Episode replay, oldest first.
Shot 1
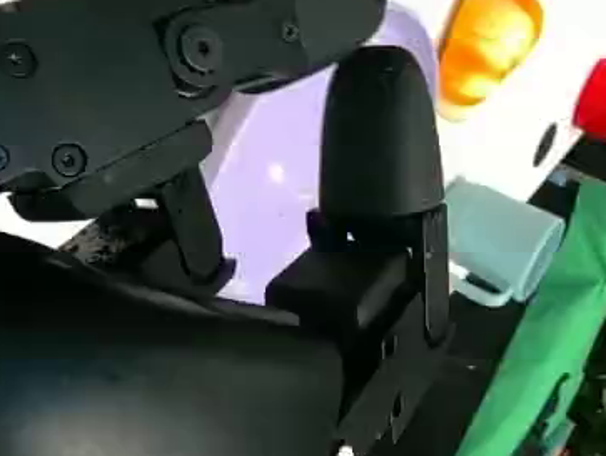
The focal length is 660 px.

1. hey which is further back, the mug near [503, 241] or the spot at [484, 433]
The spot at [484, 433] lies farther out.
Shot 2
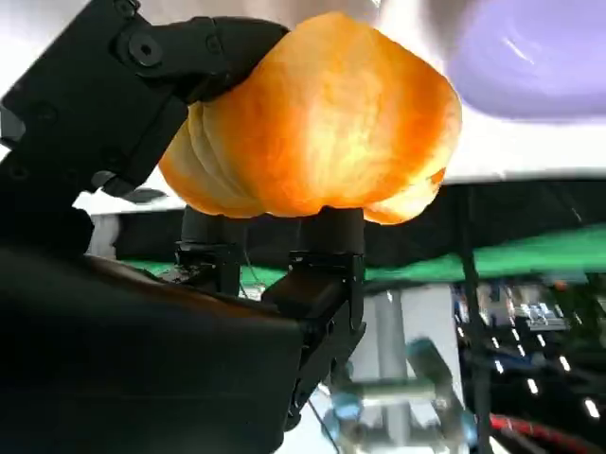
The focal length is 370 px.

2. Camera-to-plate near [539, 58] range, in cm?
18.0 cm.
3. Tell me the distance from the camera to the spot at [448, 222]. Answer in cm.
About 74.1 cm.
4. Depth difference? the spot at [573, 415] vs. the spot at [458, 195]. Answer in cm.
The spot at [573, 415] is farther by 319.8 cm.
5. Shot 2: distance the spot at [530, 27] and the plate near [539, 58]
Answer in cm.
The distance is about 2.7 cm.
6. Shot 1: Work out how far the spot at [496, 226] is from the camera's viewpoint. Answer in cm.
Estimated at 52.4 cm.
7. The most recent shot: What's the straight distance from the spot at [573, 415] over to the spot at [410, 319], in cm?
I'd say 385.0 cm.
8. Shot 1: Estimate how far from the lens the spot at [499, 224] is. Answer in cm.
Roughly 52.4 cm.
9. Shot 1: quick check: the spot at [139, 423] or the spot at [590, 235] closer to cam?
The spot at [139, 423], it seems.
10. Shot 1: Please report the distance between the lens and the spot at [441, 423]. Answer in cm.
Approximately 90.1 cm.
